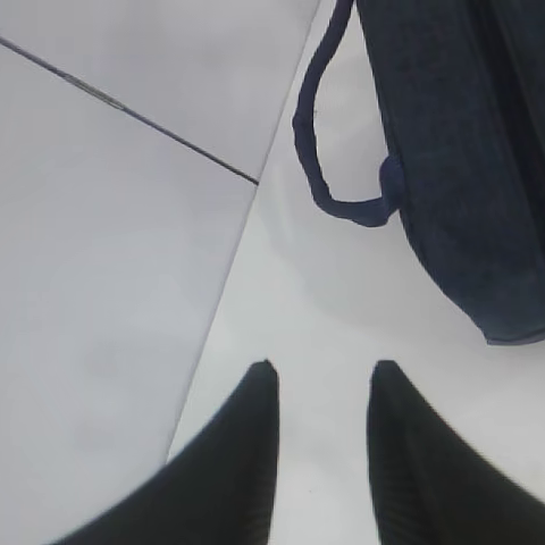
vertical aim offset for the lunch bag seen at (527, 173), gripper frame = 22 mm up
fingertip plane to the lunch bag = 137 mm
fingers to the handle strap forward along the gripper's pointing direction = 178 mm
